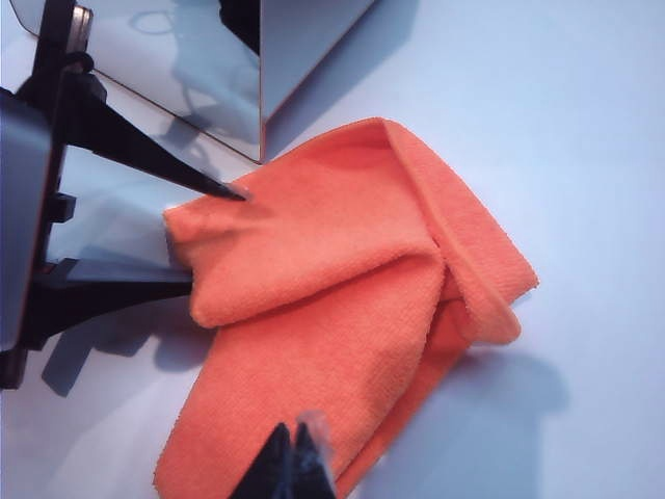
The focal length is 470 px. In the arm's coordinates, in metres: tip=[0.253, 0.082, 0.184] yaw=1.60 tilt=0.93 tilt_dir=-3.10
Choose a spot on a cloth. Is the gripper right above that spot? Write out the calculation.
Cloth: pixel (343, 301)
Going straight down, the gripper lands at: (322, 434)
Error right in the picture ≈ 0.008 m
Error up in the picture ≈ 0.057 m
Picture right, in the arm's axes = (cos(yaw), sin(yaw)) = (cos(1.60), sin(1.60)) = (-0.029, 1.000)
Picture up, in the arm's axes = (-sin(yaw), cos(yaw)) = (-1.000, -0.029)
Move = error right × picture right + error up × picture up = 0.008 × (-0.029, 1.000) + 0.057 × (-1.000, -0.029) = (-0.057, 0.006) m
Goal = tip + move = (0.253, 0.082) + (-0.057, 0.006) = (0.196, 0.088) m
Length of the move = √((-0.057)² + 0.006²) = 0.057 m
Lined up (within 0.02 m)? 0.057 ≥ 0.02, so no
